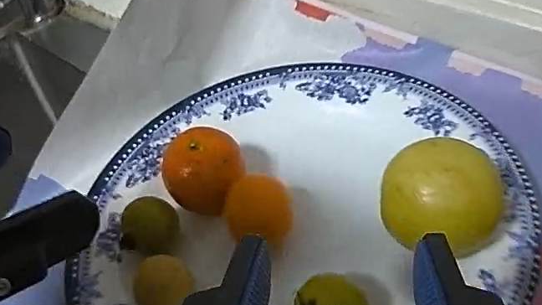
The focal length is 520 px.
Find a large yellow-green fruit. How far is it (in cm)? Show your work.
Pixel: (438, 185)
Edges: (382, 186), (504, 204)
Size in the image = √((504 − 382)² + (204 − 186)²) = 123 px
Actual size ≈ 4.9 cm
Distance from the camera = focal length × actual size / size in the image = 520 × 4.9 / 123 = 20.7 cm
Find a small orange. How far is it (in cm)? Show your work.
Pixel: (201, 162)
Edges: (179, 204), (222, 131)
Size in the image = √((222 − 179)² + (204 − 131)²) = 85 px
Actual size ≈ 4.0 cm
Distance from the camera = focal length × actual size / size in the image = 520 × 4.0 / 85 = 24.5 cm
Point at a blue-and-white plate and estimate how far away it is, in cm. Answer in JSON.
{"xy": [326, 128], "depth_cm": 27.6}
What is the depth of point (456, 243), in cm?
19.2
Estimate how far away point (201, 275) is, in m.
0.22
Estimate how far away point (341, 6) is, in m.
0.34
